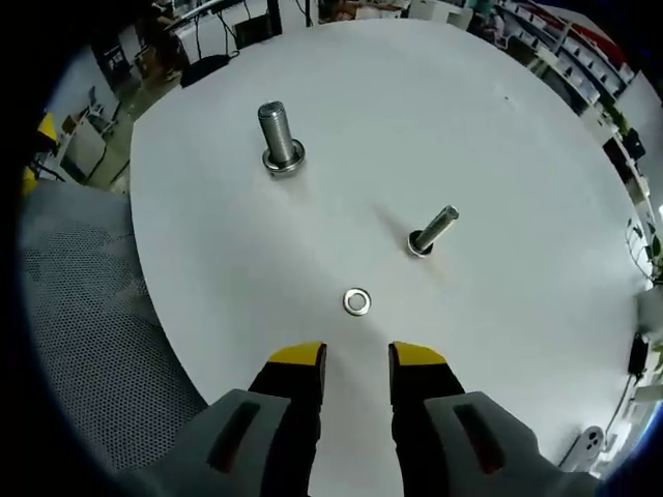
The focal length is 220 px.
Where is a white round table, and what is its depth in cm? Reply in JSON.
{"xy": [497, 155], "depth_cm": 20.3}
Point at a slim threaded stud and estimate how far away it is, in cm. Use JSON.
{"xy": [432, 230], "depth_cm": 12.4}
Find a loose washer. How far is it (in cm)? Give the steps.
Position in the image: (358, 301)
Edges: (343, 302), (371, 302)
Span in the image = 371 - 343 = 28 px
Physical span ≈ 1.9 cm
Distance = focal length · physical span / span in the image = 220 · 1.9 / 28 = 14.9 cm
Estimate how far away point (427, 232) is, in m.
0.132
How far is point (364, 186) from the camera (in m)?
0.178
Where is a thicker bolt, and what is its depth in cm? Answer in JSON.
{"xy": [279, 136], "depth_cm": 13.7}
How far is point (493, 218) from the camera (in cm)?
17.5
